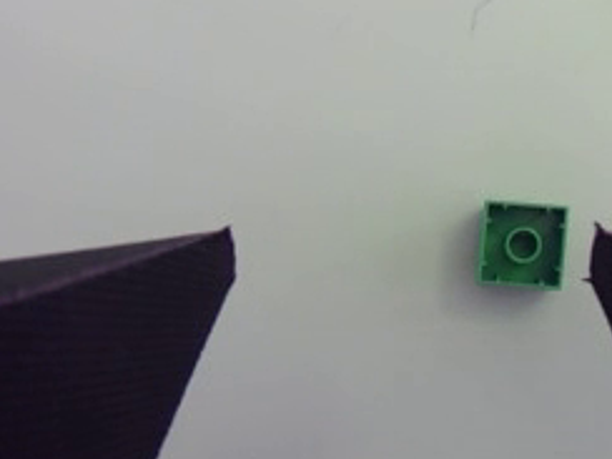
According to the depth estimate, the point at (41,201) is 29 centimeters from the camera.
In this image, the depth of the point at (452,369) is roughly 22 centimeters.
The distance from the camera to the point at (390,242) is 23 centimeters.
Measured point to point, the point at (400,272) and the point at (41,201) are 20 centimeters apart.
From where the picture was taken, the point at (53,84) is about 29 centimeters away.
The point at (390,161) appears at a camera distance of 23 centimeters.
